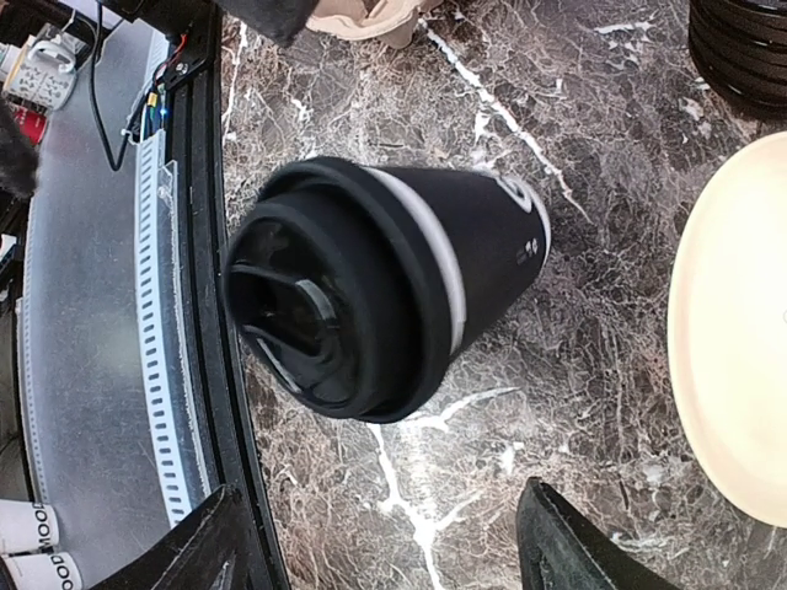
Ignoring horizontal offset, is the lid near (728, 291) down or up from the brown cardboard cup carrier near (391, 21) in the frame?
Down.
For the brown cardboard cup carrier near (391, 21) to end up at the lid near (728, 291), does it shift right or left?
Right.
